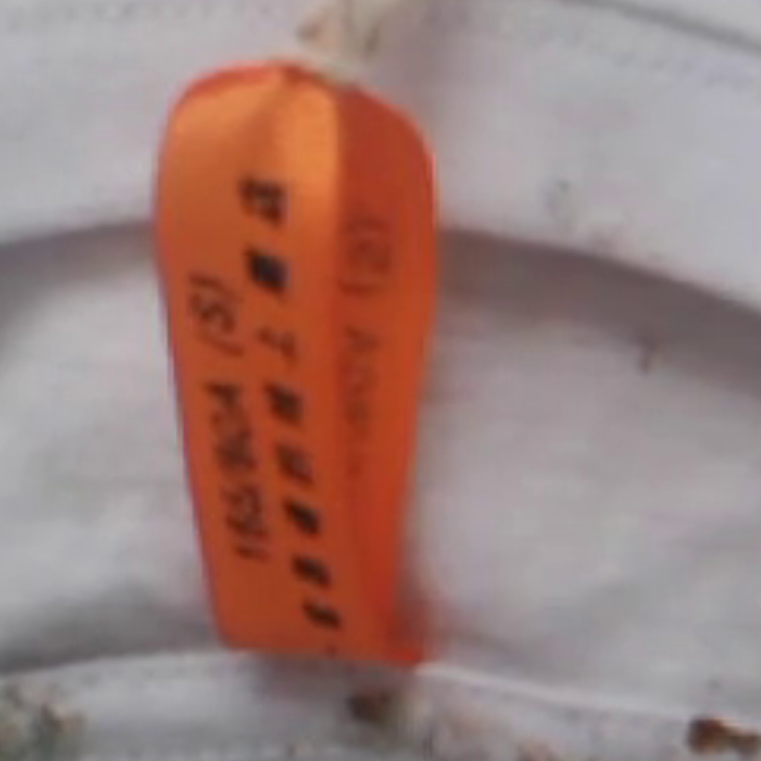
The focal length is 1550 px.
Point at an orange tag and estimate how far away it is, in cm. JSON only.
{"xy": [298, 184], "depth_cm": 8.7}
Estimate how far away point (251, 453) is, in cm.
9.9
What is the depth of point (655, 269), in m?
0.108
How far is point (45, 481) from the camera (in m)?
0.116
